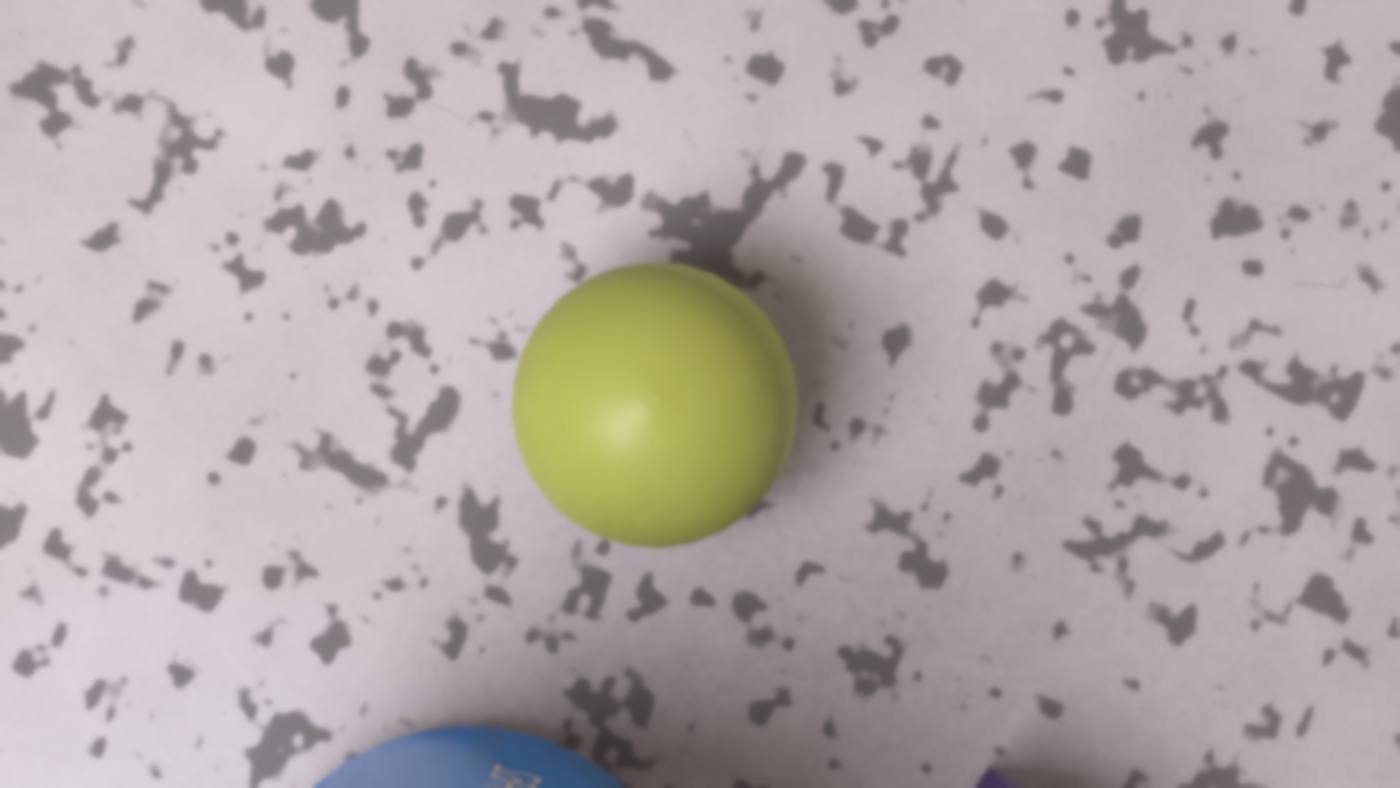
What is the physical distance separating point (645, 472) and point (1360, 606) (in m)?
0.120

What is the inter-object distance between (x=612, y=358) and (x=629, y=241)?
4.5cm

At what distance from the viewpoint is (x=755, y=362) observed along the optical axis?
28.6 cm

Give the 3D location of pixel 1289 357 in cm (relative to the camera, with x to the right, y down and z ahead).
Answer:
(9.3, -0.6, 32.1)

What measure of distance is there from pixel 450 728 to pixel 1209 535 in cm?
12.2

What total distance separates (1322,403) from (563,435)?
12.3 cm

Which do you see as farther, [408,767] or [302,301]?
[302,301]

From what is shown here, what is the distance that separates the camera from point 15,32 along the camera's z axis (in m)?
0.322

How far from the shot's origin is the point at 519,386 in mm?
292

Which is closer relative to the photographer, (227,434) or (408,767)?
(408,767)

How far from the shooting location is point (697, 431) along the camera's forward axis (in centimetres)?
28.0

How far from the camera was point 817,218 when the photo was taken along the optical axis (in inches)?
12.65

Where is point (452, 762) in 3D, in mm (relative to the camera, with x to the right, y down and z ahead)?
(-34, 50, 278)

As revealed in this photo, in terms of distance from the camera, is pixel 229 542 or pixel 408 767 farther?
pixel 229 542

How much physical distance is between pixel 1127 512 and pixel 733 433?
7.4 centimetres

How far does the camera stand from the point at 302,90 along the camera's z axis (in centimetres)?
32.2

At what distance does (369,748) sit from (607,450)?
0.073m

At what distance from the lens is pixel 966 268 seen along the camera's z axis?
32.1 cm

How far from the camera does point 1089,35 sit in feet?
1.057

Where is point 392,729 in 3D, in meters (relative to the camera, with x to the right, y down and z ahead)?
(-0.048, 0.053, 0.319)

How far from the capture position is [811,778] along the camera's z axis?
31.9 cm
